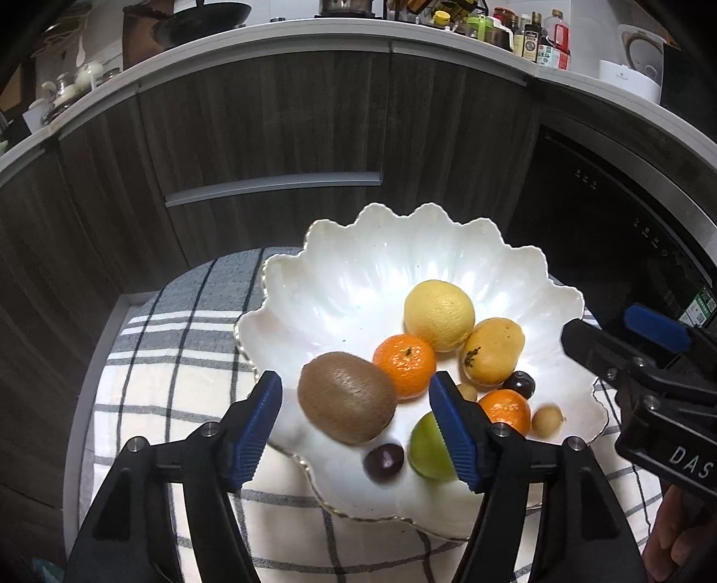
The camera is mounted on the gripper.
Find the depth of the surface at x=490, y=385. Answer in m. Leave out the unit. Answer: 0.188
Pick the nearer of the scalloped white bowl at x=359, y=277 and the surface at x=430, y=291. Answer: surface at x=430, y=291
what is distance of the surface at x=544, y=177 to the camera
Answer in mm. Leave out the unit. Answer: 521
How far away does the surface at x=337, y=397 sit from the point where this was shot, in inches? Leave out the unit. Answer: 5.8
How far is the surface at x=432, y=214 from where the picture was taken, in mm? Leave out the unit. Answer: 272
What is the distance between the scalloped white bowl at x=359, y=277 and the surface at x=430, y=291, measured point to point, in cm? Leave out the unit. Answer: 8.1
